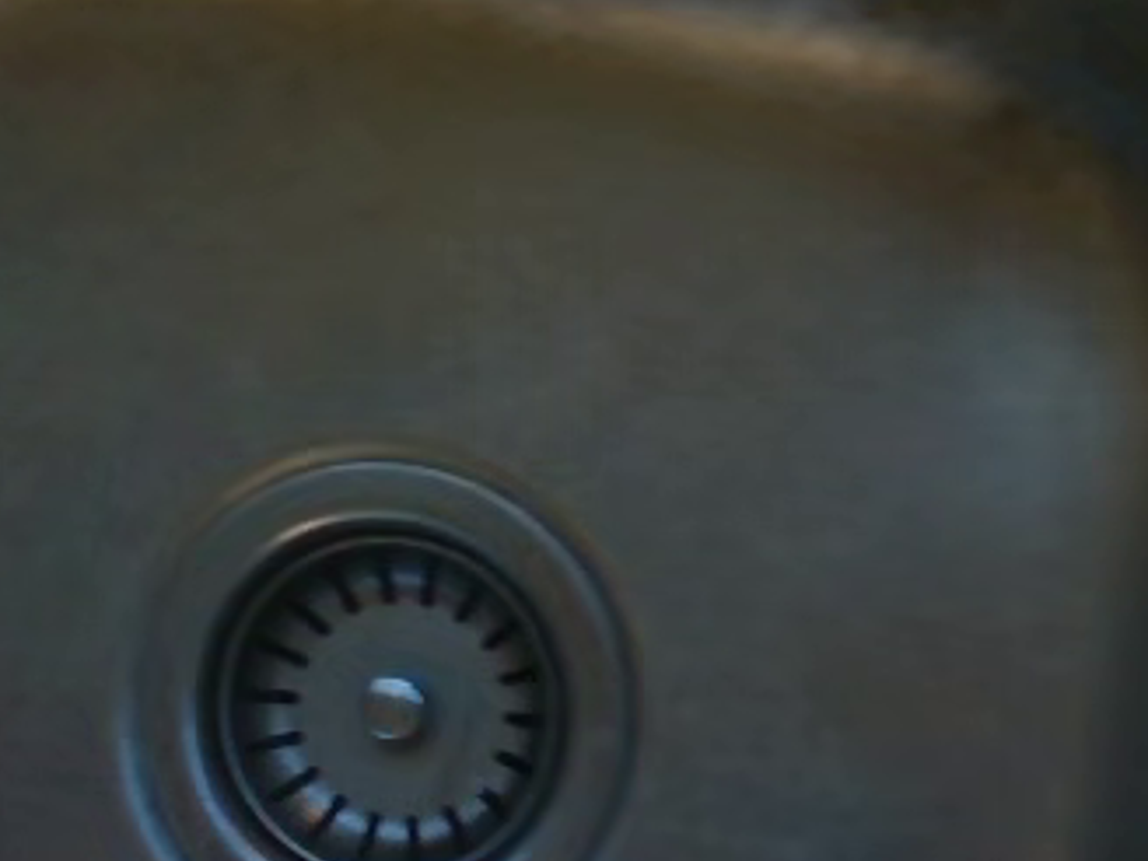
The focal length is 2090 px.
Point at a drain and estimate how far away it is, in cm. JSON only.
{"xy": [330, 638], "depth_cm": 38.9}
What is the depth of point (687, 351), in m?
0.382
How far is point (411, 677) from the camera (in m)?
0.385
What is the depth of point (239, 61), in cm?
40.2
